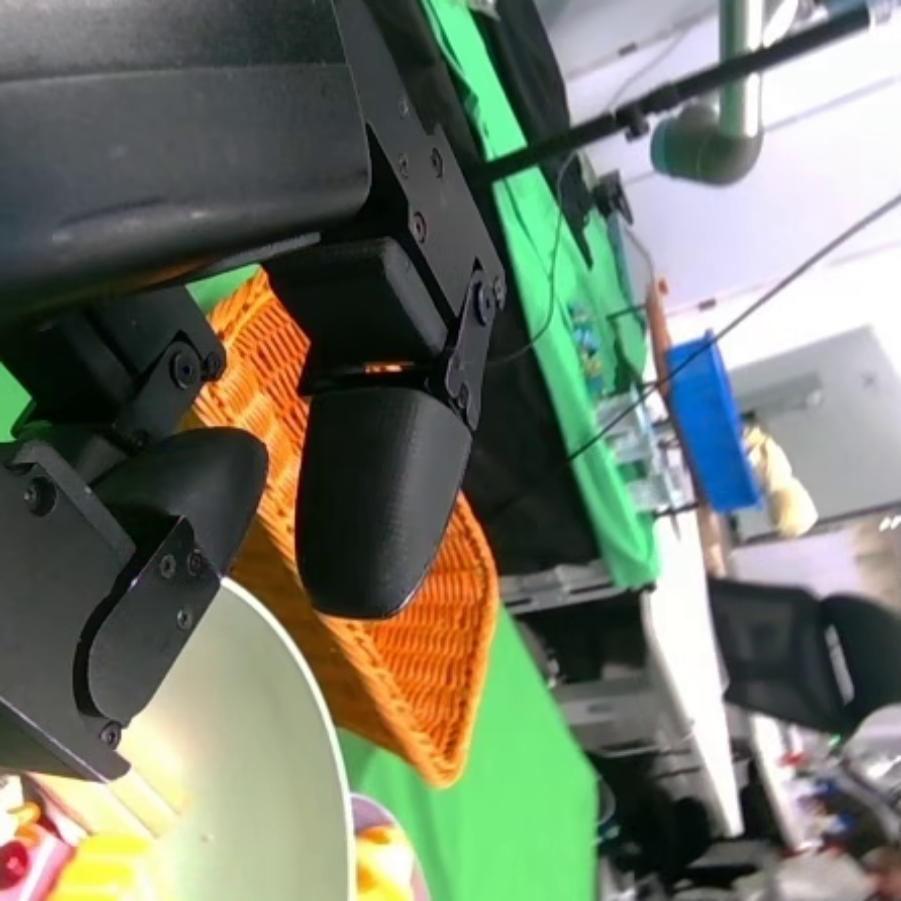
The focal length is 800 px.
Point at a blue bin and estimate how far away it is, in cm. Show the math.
Position in the image: (706, 411)
Opposite edges: (679, 434), (737, 418)
Span in the image = sqrt((737 - 679)^2 + (434 - 418)^2) = 60 px
Physical span: about 8.4 cm
Depth = focal length * physical span / span in the image = 800 * 8.4 / 60 = 112.0 cm
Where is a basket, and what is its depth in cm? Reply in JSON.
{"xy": [431, 689], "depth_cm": 50.8}
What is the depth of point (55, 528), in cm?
8.9
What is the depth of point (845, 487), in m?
1.388
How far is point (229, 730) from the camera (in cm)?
35.0
